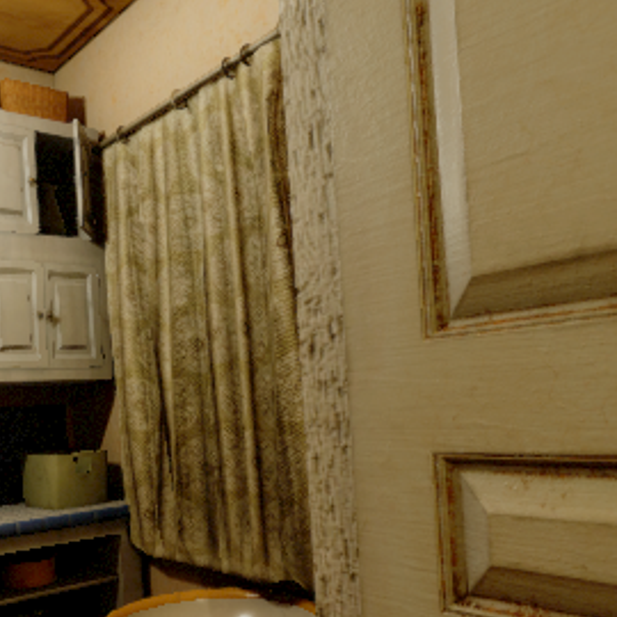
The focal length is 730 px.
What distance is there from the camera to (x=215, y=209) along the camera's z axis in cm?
259

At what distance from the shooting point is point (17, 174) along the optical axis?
295 cm

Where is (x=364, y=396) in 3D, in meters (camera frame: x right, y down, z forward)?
(0.08, 0.13, 1.09)

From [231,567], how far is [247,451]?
0.43 meters

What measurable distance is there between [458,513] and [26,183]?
2553 mm

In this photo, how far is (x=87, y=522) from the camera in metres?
2.76

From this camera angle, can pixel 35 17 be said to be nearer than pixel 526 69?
No

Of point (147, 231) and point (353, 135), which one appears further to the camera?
point (147, 231)

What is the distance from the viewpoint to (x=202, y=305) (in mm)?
2671

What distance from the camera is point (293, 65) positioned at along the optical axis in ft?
4.17

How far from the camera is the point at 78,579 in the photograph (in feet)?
9.31

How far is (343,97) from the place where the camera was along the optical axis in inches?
45.2

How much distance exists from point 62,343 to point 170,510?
0.85 metres

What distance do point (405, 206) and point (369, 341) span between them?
0.19 meters

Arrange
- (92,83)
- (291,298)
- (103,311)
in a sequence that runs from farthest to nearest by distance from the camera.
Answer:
(92,83), (103,311), (291,298)

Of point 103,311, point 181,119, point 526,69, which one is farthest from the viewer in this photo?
point 103,311

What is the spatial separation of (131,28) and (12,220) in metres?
0.97

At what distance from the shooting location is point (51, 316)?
2948 mm

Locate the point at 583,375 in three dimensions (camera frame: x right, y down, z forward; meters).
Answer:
(0.30, 0.08, 0.88)

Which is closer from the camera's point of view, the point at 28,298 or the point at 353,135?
the point at 353,135

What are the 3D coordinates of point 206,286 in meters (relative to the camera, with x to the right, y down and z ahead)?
(-0.37, -0.07, 2.58)

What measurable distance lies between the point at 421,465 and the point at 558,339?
0.82ft

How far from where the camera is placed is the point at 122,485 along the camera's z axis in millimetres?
3144
